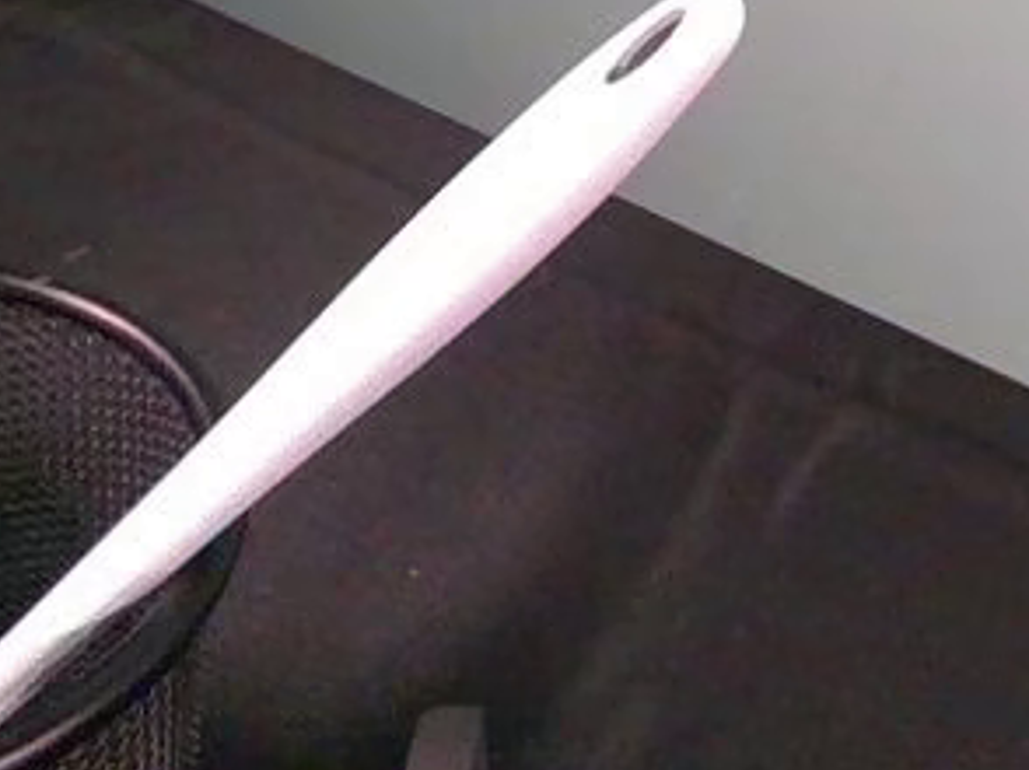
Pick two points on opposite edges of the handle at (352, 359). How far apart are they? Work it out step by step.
Real size ≈ 1.2 cm
Opposite edges: (315, 322), (382, 389)
Size in the image = √((382 - 315)² + (389 - 322)²) = 95 px
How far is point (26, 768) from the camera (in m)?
0.141
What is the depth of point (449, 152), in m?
0.420
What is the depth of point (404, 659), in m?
0.291
